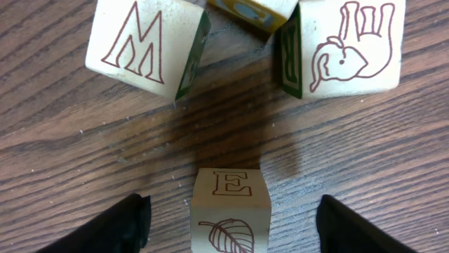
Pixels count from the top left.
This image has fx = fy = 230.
Operator: Suppose the robot wants the elephant cube @ 342,34 to leave its view as fast as possible. Should it rotate the camera right or left?
Robot: Left.
Operator: Which side of centre would the elephant cube @ 342,34 appear on in a copy of this photo wrongly mirrored left-to-right twice, left or right?
Robot: Right.
Operator: Which image direction, right or left, takes a centred tool away from the brown drawing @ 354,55?
Robot: Left.
